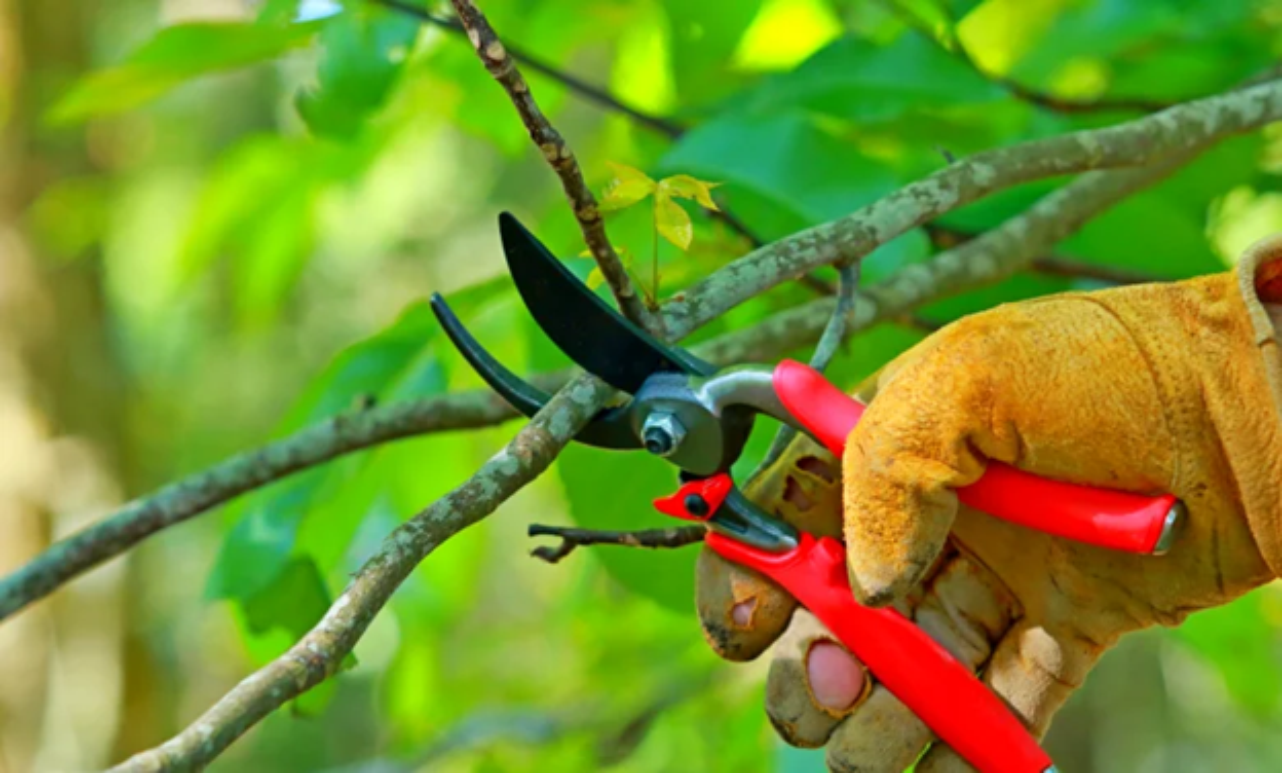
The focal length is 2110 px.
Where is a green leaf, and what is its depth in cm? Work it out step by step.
Pixel: (298, 492)
Edges: (220, 597), (418, 303)
Size in pixels = sqrt((418 - 220)^2 + (597 - 303)^2) = 354 px
Actual size ≈ 12.6 cm
Depth = focal length * actual size / size in pixels = 2110 * 12.6 / 354 = 75.1 cm
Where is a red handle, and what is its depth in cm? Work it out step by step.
Pixel: (1001, 480)
Edges: (775, 389), (1165, 545)
Size in pixels = sqrt((1165 - 775)^2 + (545 - 389)^2) = 420 px
Actual size ≈ 10.8 cm
Depth = focal length * actual size / size in pixels = 2110 * 10.8 / 420 = 54.3 cm
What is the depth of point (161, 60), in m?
0.801
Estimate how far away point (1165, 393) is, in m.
0.533
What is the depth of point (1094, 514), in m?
0.536
